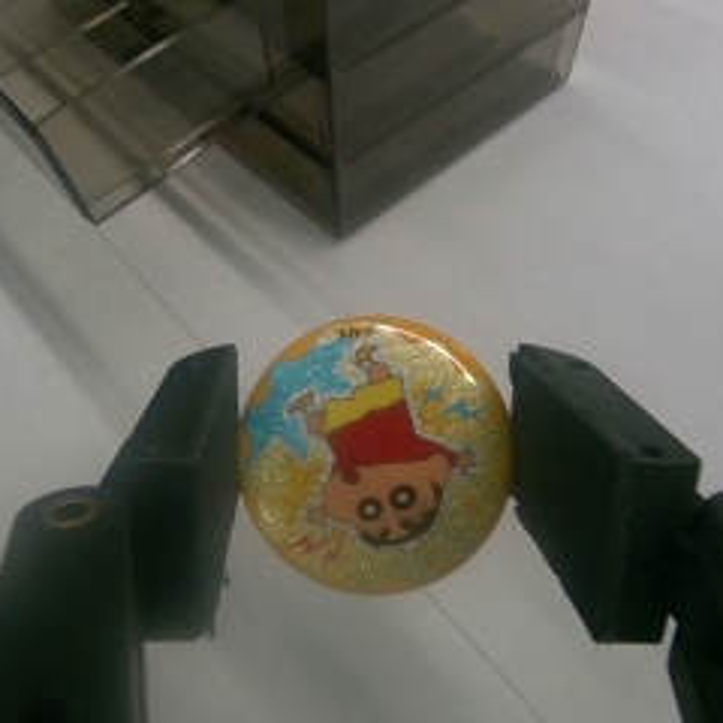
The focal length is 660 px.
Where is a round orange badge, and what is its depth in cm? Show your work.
Pixel: (375, 426)
Edge pixels: (375, 317), (375, 591)
Span in pixels = 591 - 317 = 274 px
Physical span ≈ 3.6 cm
Depth = focal length · physical span / span in pixels = 660 · 3.6 / 274 = 8.7 cm
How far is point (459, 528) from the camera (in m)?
0.09
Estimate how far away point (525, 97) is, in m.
0.26
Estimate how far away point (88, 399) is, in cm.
21.7
